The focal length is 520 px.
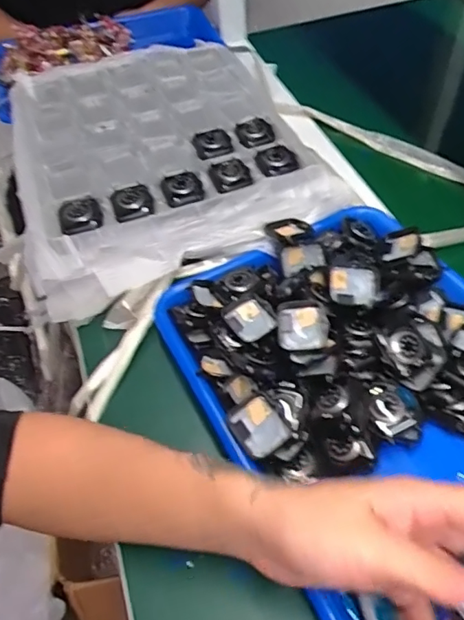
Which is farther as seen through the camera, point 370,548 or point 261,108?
point 261,108

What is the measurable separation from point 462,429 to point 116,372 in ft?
0.92

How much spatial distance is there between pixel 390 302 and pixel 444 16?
0.75 meters

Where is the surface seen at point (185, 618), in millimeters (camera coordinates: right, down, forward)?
(-29, 197, 335)

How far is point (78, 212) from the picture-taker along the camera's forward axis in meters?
0.48

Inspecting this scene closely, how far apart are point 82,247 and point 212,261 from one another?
4.92 inches

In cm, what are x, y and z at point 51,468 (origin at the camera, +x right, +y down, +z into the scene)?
(-11.9, 10.4, 34.4)

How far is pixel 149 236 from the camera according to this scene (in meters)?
0.47

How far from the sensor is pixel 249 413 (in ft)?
1.26

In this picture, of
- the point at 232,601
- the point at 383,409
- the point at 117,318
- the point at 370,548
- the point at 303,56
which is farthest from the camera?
the point at 303,56

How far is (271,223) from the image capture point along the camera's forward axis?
1.649 feet

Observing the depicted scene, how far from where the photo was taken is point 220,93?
0.61 meters

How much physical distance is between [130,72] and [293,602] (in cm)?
58.9

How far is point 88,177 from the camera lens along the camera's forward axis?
1.726ft

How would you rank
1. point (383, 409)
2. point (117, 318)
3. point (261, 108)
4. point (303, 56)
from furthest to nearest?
point (303, 56) → point (261, 108) → point (117, 318) → point (383, 409)

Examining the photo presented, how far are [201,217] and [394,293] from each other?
186 mm

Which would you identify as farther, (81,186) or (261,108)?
(261,108)

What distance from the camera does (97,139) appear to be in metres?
0.57

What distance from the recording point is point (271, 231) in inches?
19.33

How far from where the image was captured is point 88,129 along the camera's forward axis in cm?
58.0

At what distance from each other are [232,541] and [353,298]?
0.724 ft

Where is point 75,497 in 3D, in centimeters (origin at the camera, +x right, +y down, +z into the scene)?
(-10.1, 12.2, 34.0)

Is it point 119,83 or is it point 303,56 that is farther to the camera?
point 303,56
